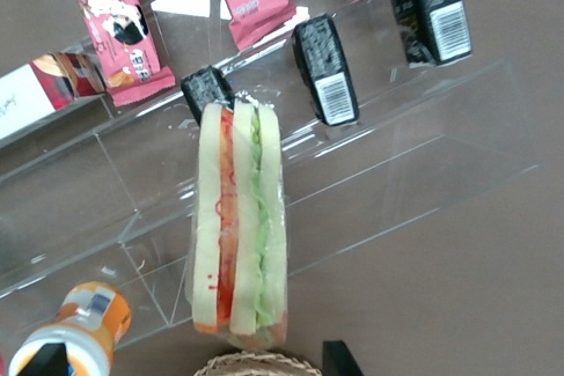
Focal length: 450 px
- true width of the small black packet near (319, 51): 0.03m.
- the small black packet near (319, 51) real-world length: 0.07m.
